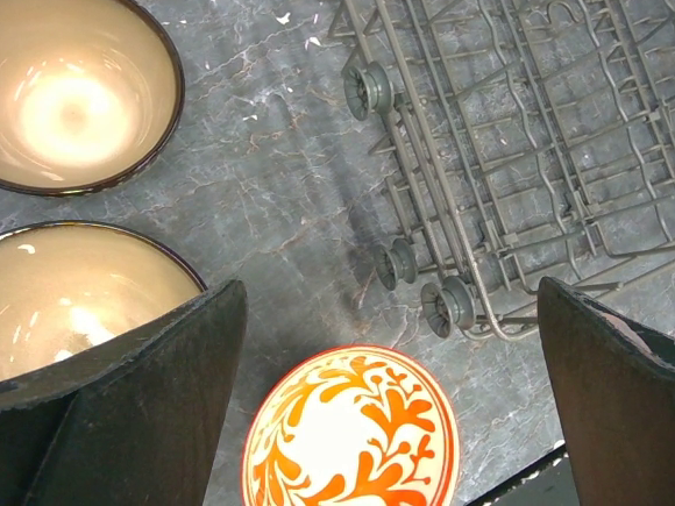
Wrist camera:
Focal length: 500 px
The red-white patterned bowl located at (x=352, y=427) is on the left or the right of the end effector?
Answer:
left
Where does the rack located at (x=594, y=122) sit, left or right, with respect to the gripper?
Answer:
right
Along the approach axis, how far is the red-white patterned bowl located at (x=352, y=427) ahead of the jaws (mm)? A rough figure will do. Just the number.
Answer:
18
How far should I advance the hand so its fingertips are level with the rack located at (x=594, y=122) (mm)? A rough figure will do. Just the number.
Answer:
258
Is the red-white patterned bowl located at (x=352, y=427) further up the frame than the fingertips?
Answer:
no
